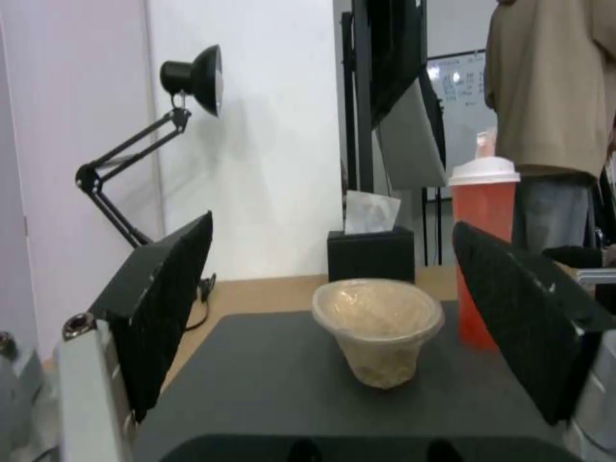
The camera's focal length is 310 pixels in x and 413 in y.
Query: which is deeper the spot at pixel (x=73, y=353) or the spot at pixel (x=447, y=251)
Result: As for the spot at pixel (x=73, y=353) and the spot at pixel (x=447, y=251), the farther away is the spot at pixel (x=447, y=251).
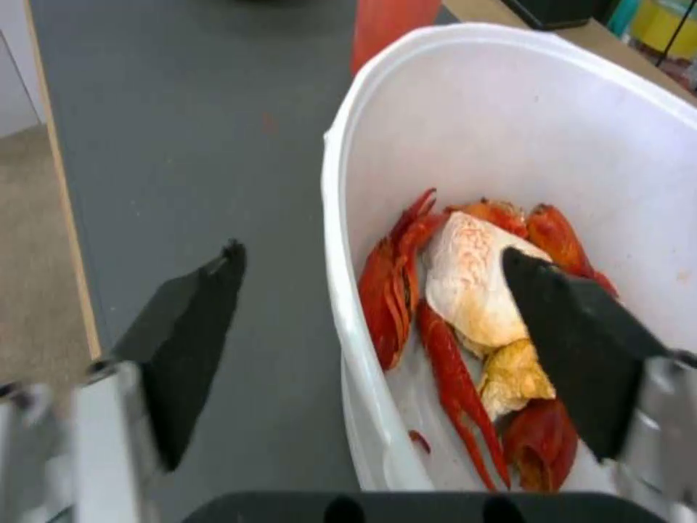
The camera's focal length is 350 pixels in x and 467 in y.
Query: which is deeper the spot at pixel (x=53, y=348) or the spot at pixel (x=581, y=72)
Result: As for the spot at pixel (x=53, y=348) and the spot at pixel (x=581, y=72), the farther away is the spot at pixel (x=53, y=348).
